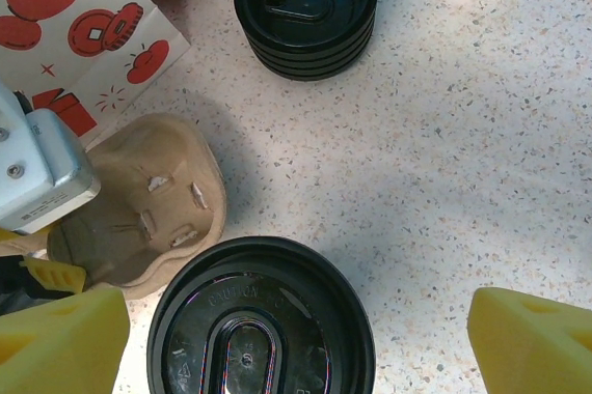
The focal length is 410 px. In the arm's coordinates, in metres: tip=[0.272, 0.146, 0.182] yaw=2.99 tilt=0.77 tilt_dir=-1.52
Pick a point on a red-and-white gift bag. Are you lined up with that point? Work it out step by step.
Red-and-white gift bag: at (53, 13)
Going straight down, the gripper lands at: (326, 297)
Error right in the image ~ -0.149 m
Error up in the image ~ 0.150 m
Image right, in the arm's axes = (cos(yaw), sin(yaw)) = (cos(2.99), sin(2.99)) = (-0.989, 0.151)
Image up, in the arm's axes = (-sin(yaw), cos(yaw)) = (-0.151, -0.989)
Move = error right * image right + error up * image up = -0.149 * (-0.989, 0.151) + 0.150 * (-0.151, -0.989) = (0.125, -0.171) m
Goal = tip + move = (0.272, 0.146) + (0.125, -0.171) = (0.397, -0.025) m
Distance to move = sqrt(0.125**2 + (-0.171)**2) = 0.212 m
Lined up (within 0.02 m)? 0.212 >= 0.02, so no
